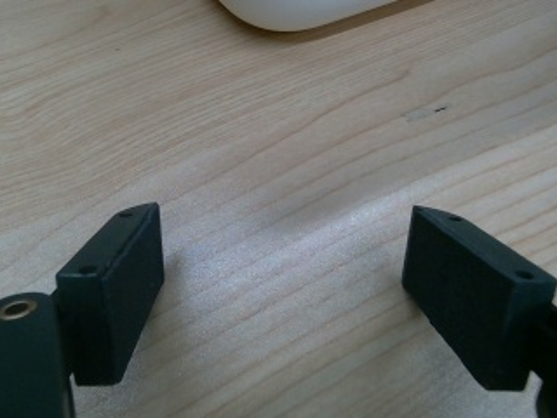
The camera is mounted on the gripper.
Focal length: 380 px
Which of the two, the surface at <402, 79> or the surface at <498, 331>, is further from the camera?

That would be the surface at <402, 79>.

Which of the two, the surface at <502, 356> or the surface at <218, 46>, is further from the camera?

That would be the surface at <218, 46>.

Which of the two, the surface at <368, 340> or the surface at <423, 188>, is further from the camera?

That would be the surface at <423, 188>.

Along the viewing direction, how far away is the surface at <103, 89> (metres)?

Approximately 0.138 m.

So how far is the surface at <502, 356> from the surface at <368, 340> (metres)?

That's roughly 0.041 m.

how far the surface at <402, 79> from the surface at <423, 188>
In metres, please.

It's about 0.050 m.

